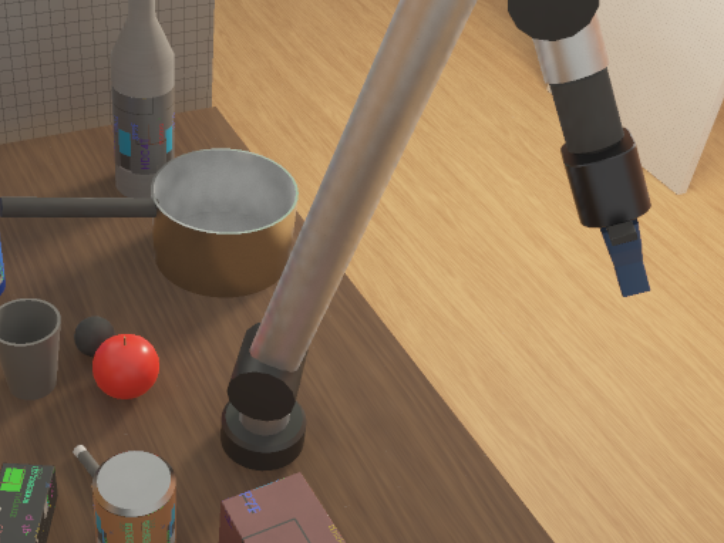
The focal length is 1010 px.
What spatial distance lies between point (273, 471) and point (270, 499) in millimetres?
136

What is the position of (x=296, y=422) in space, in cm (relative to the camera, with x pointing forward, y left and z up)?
(97.5, 6.4, -14.7)

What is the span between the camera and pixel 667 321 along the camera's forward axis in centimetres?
243.8

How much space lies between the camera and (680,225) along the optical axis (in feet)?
9.046

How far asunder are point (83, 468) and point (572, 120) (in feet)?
1.800

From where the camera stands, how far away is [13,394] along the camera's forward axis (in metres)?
1.000

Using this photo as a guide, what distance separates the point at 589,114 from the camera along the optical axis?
75.0 cm

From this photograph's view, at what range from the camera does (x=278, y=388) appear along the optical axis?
0.900 m

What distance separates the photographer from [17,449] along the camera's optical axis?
0.950 meters

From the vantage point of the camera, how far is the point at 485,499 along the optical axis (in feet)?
3.207

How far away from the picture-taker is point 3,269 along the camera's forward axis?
3.635 ft

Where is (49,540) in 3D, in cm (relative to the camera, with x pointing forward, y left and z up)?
(87.9, 27.7, -23.9)

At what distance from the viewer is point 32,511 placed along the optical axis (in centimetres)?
84.9

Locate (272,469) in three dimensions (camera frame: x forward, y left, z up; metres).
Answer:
(0.966, 0.086, -0.191)
